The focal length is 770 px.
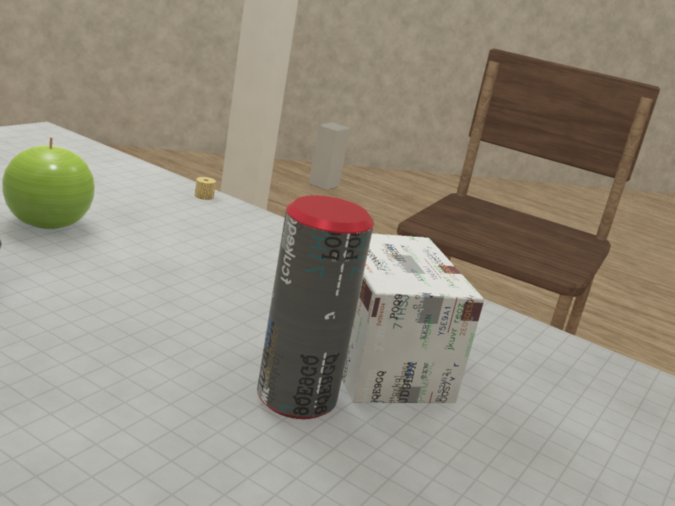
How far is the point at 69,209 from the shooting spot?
2.171 ft

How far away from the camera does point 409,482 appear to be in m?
0.447

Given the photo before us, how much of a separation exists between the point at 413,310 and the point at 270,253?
0.845ft

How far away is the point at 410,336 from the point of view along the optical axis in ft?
1.650

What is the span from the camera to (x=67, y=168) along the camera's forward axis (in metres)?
0.657

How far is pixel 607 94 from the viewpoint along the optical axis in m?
1.859

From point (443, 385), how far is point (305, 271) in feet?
0.479

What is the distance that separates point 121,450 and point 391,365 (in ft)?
0.584

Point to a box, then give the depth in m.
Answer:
(410, 325), 0.499 m

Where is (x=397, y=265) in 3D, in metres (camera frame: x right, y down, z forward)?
(0.042, 0.008, 0.532)

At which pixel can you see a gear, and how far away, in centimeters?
(205,188), 82.2 centimeters

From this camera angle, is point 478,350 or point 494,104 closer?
point 478,350

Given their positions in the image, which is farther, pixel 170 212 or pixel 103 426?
pixel 170 212

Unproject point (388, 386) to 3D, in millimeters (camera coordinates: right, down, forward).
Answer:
(34, 89, 515)

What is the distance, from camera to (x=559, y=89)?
1.906 m

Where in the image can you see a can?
(313, 304)

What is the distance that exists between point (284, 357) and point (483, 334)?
0.235 metres

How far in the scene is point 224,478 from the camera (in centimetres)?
42.2

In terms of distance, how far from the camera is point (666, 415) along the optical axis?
1.883ft

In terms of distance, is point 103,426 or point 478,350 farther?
point 478,350
